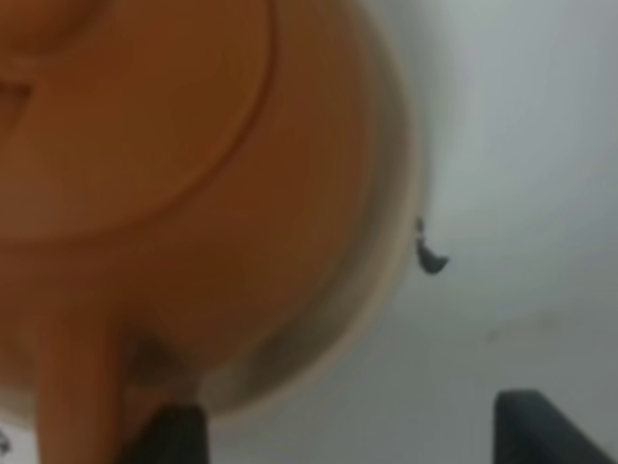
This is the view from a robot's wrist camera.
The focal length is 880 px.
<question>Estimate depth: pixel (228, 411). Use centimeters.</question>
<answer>~16.5 cm</answer>
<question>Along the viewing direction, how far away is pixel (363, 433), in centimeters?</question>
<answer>~16.6 cm</answer>
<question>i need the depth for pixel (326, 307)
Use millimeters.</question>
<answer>~165 mm</answer>
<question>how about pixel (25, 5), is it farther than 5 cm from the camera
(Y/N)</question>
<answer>Y</answer>
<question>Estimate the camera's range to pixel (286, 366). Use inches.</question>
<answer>~6.5 in</answer>
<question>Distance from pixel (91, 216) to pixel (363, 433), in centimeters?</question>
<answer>~7.9 cm</answer>
